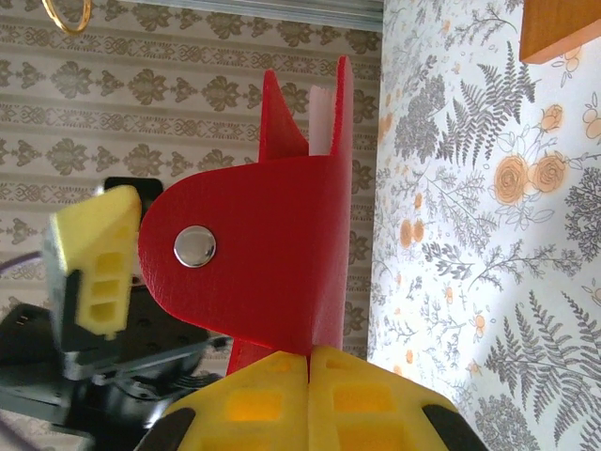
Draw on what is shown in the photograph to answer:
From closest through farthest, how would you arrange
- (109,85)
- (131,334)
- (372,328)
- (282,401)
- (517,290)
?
(282,401), (131,334), (517,290), (372,328), (109,85)

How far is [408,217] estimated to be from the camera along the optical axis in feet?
1.651

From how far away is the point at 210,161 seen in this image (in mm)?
698

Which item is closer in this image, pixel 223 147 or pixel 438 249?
pixel 438 249

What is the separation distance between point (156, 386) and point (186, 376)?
0.019m

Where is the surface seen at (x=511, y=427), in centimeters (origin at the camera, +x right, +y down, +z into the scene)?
(16.4, 15.9, 28.5)

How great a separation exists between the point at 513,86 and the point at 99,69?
27.18 inches

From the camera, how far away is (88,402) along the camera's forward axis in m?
0.258

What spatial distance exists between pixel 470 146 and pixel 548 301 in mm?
170

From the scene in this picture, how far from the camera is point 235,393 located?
0.229 feet

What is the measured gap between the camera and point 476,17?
1.181ft

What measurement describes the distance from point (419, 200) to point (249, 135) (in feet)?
1.220

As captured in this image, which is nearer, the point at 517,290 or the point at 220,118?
the point at 517,290

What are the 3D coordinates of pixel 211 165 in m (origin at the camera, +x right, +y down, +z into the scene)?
(-0.174, -0.113, 0.698)

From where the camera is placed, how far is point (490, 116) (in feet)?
1.088

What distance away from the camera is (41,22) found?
66.6 centimetres

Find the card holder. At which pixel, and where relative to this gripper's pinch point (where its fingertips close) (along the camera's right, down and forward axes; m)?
(258, 258), offset (-0.012, -0.027, -0.003)

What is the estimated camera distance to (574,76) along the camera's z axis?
243mm
